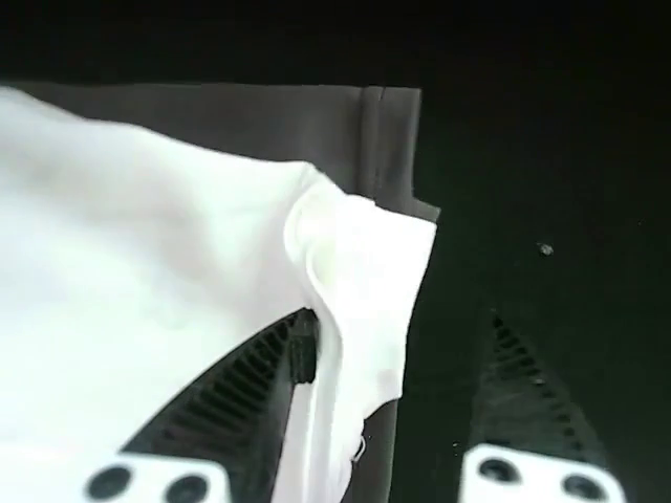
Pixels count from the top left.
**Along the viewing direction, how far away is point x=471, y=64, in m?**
0.258 metres

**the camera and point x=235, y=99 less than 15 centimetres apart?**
no

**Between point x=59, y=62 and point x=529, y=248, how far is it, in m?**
0.249 metres

